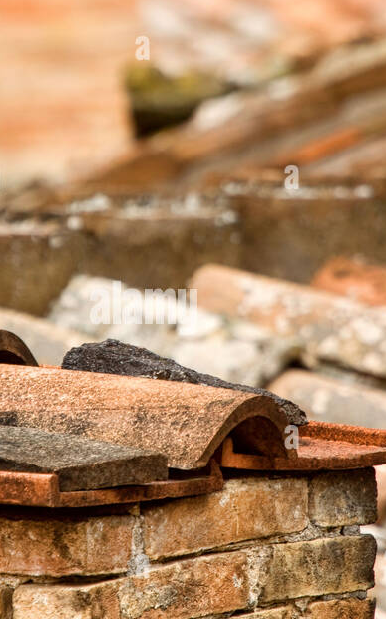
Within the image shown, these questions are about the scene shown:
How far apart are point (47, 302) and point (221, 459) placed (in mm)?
5546

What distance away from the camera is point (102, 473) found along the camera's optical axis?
622 centimetres

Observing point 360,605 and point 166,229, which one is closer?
point 360,605

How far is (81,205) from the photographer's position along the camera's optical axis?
47.1ft

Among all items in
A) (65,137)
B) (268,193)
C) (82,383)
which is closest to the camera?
(82,383)

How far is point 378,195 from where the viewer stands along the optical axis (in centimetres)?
1527

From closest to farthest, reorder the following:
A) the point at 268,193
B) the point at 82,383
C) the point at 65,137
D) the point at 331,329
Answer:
the point at 82,383 → the point at 331,329 → the point at 268,193 → the point at 65,137

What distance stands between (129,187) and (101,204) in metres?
6.04

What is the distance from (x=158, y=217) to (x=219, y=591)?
6.64 metres

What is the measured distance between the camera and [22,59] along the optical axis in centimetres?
3361

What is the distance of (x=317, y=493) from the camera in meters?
7.50

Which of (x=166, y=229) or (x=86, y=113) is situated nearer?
(x=166, y=229)

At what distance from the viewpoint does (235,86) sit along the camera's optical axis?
81.3 ft

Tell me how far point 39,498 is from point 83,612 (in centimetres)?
41

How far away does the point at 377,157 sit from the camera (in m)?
19.5

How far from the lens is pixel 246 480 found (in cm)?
717

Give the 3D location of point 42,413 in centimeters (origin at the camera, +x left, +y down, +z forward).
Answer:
(33, 22, 708)

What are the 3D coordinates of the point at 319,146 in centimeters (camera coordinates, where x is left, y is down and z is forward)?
(-78, -101, 2020)

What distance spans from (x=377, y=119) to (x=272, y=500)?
13494 millimetres

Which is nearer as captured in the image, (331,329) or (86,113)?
(331,329)

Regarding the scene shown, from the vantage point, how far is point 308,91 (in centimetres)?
2177

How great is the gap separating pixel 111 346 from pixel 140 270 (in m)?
5.36

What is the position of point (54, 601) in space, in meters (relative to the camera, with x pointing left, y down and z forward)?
(0.27, 0.57, 6.39)
